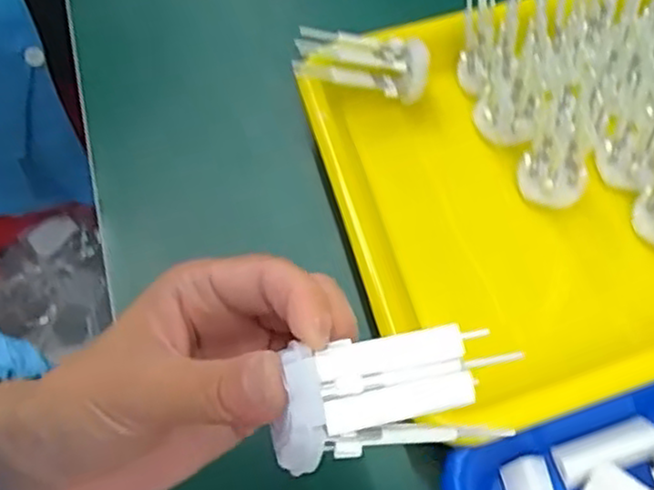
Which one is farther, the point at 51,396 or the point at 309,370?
the point at 51,396

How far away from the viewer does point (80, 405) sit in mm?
242

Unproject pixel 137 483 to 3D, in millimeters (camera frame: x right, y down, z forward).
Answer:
(-64, 84, 266)

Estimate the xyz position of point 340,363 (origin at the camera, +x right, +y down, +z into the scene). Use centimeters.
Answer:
(0.5, 3.5, 21.2)

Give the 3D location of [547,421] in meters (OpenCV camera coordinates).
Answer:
(0.095, 0.076, 0.294)

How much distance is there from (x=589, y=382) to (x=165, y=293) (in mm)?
178

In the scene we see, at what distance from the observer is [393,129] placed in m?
0.414

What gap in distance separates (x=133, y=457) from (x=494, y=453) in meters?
0.143

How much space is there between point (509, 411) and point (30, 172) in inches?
35.38

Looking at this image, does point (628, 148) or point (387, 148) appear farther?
point (387, 148)

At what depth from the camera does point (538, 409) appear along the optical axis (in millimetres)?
294

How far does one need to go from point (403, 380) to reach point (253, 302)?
0.208 feet

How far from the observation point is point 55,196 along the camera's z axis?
1090 mm

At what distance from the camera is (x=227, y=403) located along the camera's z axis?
0.219m

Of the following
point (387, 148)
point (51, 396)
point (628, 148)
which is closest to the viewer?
point (51, 396)

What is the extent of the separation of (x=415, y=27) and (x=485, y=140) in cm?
8.5

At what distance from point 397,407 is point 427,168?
22.5cm

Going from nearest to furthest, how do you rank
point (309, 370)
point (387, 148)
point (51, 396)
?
point (309, 370) → point (51, 396) → point (387, 148)

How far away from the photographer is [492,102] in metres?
0.382

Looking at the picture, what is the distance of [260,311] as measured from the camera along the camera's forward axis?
249mm

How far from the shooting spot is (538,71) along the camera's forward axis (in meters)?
0.386

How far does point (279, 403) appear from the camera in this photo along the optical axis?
0.698ft
